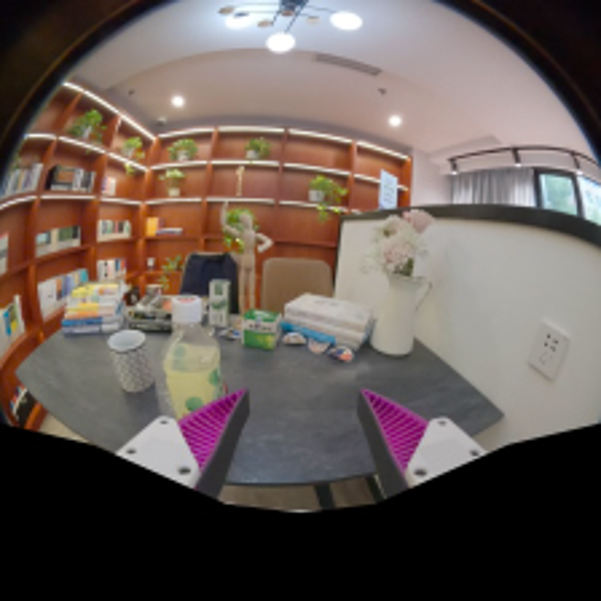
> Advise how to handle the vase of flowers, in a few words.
Grip gently and keep it upright.
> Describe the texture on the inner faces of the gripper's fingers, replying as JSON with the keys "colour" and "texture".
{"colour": "magenta", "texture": "ridged"}
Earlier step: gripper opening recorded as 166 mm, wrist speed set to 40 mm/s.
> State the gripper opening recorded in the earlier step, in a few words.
166 mm
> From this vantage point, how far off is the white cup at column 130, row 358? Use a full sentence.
From where the picture was taken, the white cup at column 130, row 358 is about 307 mm away.
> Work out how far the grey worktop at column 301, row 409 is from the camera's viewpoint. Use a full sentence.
From the viewpoint of this photo, the grey worktop at column 301, row 409 is 373 mm away.
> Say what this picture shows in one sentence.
A two-fingered gripper faces a dark grey table holding a bottle, a cup, books, boxes and a vase of flowers, with wooden bookshelves lined with books and plants behind.
